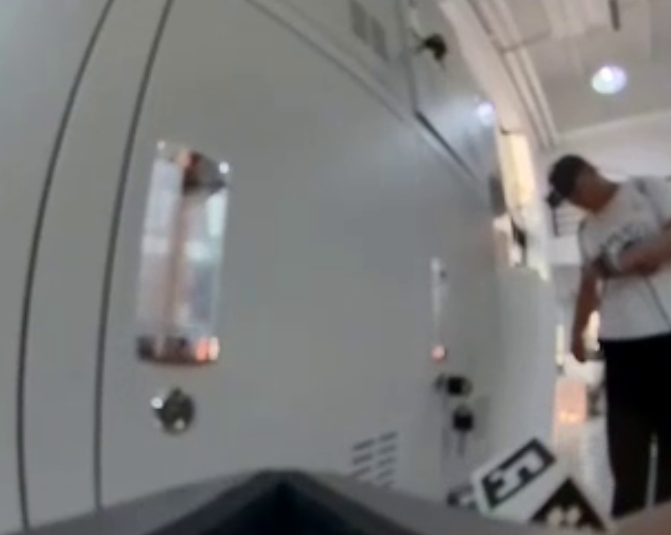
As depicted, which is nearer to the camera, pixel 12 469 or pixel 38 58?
pixel 12 469

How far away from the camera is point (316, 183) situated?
0.774 feet

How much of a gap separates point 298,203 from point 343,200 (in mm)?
50

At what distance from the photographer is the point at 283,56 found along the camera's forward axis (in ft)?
0.759

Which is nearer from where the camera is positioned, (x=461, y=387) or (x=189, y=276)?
(x=189, y=276)

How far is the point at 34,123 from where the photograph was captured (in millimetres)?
102

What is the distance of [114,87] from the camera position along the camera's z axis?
5.20 inches

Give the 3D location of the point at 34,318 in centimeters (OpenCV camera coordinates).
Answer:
(-11.3, 1.7, 9.5)

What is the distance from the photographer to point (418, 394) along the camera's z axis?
315mm

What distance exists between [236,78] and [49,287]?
164mm

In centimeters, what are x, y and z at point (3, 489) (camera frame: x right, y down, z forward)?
(-12.1, 8.1, 7.0)

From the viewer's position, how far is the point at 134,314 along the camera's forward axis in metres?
0.127

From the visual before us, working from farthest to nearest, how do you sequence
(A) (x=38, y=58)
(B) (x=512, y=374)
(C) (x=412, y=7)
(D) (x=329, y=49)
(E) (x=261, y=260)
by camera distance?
(B) (x=512, y=374) > (C) (x=412, y=7) > (D) (x=329, y=49) > (E) (x=261, y=260) > (A) (x=38, y=58)

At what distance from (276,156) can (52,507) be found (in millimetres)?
221

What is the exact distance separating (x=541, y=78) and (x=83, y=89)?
6641 millimetres

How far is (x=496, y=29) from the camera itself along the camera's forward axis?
12.972 feet

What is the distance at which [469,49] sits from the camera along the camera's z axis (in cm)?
399.1

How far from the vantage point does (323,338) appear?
219 mm

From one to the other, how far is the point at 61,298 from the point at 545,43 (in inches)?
242.98

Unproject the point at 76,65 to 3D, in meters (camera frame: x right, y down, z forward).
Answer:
(-0.115, -0.100, 0.118)

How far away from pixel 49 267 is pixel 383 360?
0.240 metres

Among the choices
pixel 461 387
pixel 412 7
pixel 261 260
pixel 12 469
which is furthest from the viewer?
pixel 412 7

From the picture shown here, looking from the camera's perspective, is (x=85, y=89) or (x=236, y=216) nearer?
(x=85, y=89)
